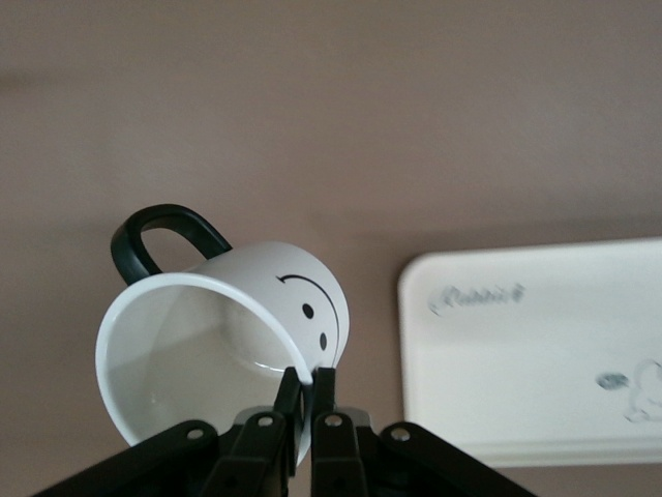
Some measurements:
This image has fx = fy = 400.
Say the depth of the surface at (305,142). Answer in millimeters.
371 millimeters
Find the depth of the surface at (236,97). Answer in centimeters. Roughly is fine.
37 centimeters
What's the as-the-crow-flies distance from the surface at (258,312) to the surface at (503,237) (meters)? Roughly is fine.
0.30 meters
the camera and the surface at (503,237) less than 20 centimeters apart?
No
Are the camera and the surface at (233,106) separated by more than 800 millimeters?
No
